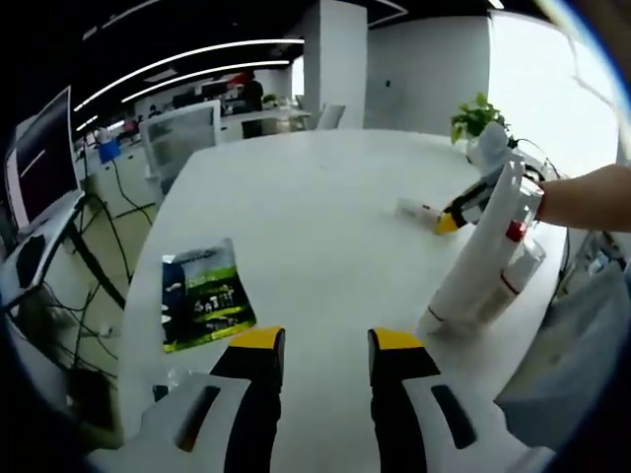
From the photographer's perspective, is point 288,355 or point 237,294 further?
point 237,294

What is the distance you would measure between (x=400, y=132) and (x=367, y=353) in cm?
134.7

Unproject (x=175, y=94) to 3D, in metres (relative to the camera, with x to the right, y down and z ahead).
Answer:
(-3.404, -3.377, 3.205)

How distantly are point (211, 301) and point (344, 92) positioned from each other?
10.106ft

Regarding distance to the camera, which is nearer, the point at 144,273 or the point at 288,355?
the point at 288,355

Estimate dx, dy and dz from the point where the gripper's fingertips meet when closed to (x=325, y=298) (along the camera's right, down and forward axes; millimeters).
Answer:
(10, 18, 100)

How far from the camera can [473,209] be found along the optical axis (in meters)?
0.24

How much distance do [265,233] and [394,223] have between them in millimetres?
213

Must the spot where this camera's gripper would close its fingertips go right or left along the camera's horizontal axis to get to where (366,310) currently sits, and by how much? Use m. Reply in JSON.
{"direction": "right", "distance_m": 0.053}

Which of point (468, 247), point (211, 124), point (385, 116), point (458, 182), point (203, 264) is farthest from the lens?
point (385, 116)

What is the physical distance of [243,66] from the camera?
3.60 m

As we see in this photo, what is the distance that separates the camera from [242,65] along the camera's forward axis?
359.1 cm

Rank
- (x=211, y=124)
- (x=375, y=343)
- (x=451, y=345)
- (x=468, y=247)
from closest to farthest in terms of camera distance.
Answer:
(x=375, y=343), (x=468, y=247), (x=451, y=345), (x=211, y=124)

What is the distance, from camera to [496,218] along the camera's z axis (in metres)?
0.09

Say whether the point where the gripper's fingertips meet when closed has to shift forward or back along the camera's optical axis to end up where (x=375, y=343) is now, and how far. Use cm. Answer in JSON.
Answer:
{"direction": "back", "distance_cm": 3.1}

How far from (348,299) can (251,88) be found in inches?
171.70

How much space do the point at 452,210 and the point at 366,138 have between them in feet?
2.46

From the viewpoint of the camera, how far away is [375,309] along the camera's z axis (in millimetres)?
211

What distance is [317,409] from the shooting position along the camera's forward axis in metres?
0.13

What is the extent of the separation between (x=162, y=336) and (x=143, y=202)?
2653mm

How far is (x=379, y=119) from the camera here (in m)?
3.16

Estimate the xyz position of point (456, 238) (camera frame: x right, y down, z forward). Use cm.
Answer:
(23.8, 0.5, 30.6)

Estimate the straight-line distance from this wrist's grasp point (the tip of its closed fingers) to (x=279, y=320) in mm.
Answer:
93

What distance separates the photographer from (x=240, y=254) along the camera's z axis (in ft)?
0.91

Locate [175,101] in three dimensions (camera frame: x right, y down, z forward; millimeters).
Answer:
(-3393, -3158, 3264)

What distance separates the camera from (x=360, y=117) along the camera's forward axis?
9.068ft
